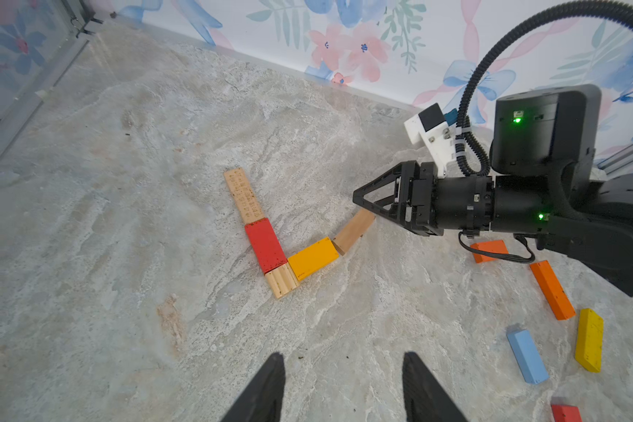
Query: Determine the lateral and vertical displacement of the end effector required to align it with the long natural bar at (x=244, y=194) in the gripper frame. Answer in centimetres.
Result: 12.7 left and 2.2 down
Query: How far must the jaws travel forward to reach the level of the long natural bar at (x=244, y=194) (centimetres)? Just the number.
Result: 22.8
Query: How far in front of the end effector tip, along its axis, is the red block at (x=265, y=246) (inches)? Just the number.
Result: 7.3
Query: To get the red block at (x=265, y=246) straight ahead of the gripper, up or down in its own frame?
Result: down
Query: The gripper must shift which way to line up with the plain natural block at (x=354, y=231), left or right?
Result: right
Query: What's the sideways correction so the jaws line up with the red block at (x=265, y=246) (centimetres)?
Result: 9.4 left
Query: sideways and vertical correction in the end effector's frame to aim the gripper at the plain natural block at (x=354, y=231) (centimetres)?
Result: 1.2 right and 7.5 down
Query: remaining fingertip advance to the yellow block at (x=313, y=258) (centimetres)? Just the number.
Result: 19.1
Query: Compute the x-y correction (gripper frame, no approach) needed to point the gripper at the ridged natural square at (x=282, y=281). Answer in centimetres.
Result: 7.2 left and 9.5 down
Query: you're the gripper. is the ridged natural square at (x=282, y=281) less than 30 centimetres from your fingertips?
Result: yes
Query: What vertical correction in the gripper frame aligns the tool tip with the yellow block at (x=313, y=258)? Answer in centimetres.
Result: 8.6 down
